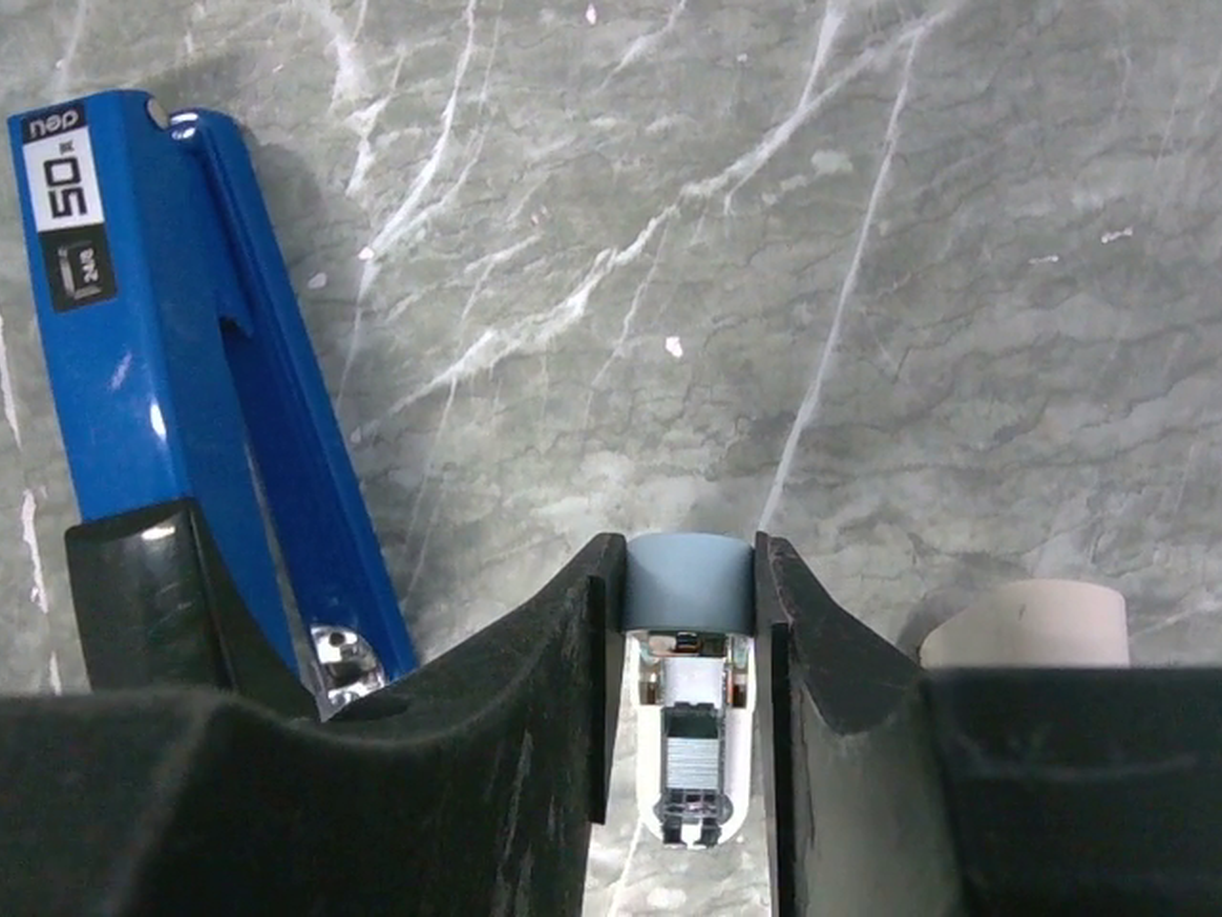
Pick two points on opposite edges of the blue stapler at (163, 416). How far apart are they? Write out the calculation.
True size ≈ 5.2 cm
Opposite edges: (65, 449), (317, 365)
Apparent size = √((317 − 65)² + (449 − 365)²) = 266 px
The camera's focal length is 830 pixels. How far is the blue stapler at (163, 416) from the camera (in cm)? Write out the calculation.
Depth = focal length × true size / apparent size = 830 × 5.2 / 266 = 16.2 cm
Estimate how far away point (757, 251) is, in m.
0.190
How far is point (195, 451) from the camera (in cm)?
15.3
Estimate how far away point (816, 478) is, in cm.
19.8
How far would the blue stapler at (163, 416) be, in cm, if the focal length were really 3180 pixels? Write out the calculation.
Depth = focal length × true size / apparent size = 3180 × 5.2 / 266 = 62.2 cm
